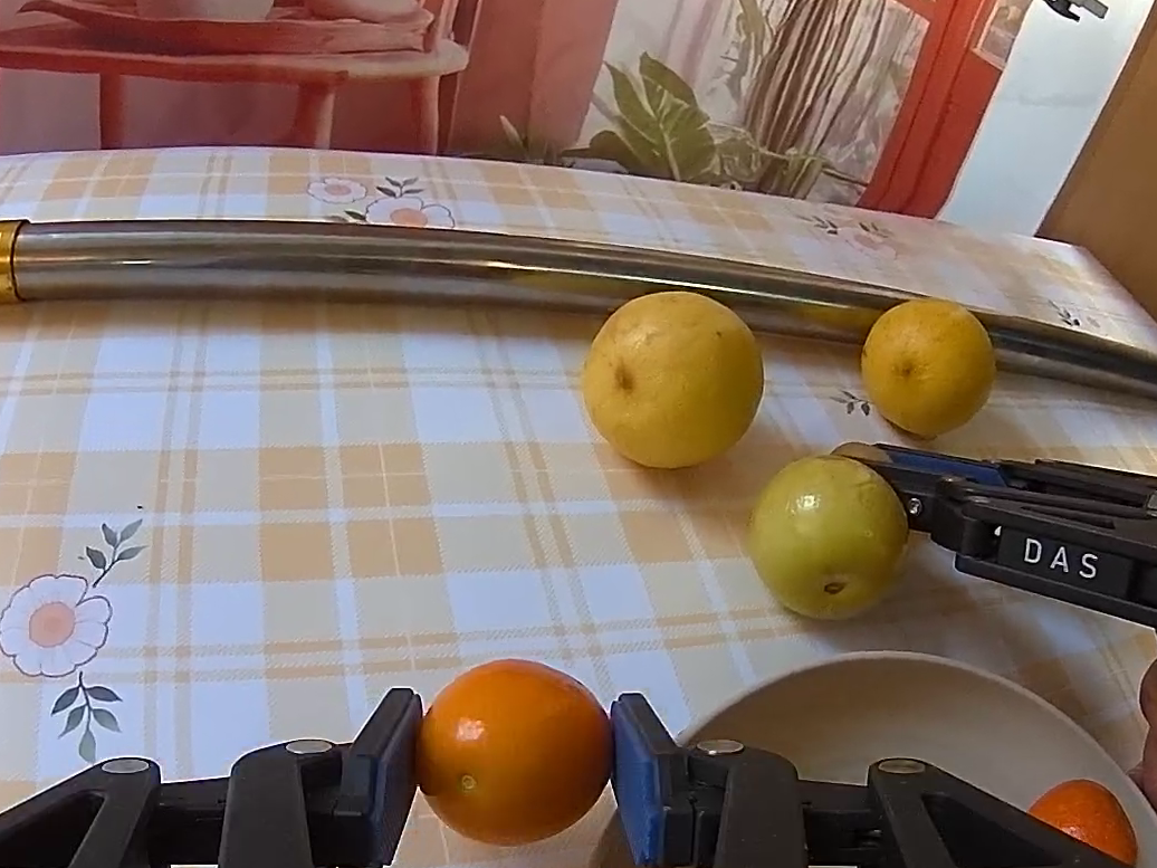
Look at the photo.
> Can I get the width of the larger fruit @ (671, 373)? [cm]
Close to 5.6 centimeters.
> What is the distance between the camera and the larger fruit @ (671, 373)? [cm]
Maybe 23.4 centimeters.
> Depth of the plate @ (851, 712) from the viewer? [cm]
It's 19.9 centimeters away.
